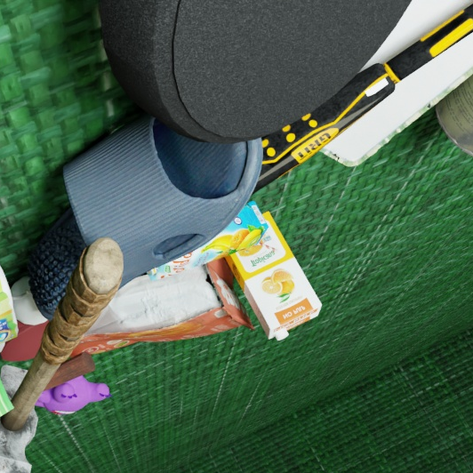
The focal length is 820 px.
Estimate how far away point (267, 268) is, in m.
0.836
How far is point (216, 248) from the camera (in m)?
0.772
